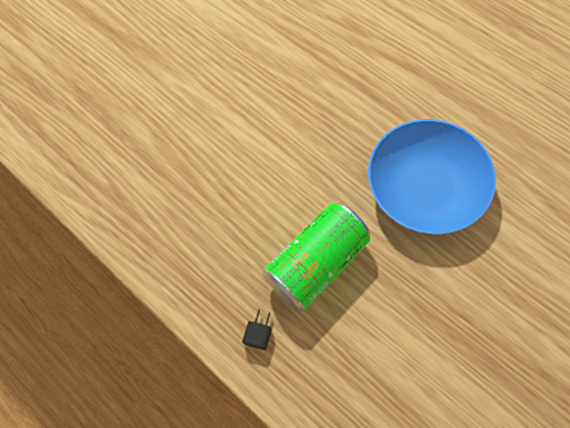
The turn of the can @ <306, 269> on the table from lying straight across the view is 45 deg.
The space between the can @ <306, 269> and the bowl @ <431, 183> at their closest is 3 centimeters.
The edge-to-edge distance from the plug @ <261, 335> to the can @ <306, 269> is 2 centimeters.
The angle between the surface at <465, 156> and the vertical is 46 deg.
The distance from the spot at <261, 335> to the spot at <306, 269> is 9 centimeters.
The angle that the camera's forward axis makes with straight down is 22 deg.
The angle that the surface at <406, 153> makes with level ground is 34 deg.
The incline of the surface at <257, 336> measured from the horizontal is 1 deg.
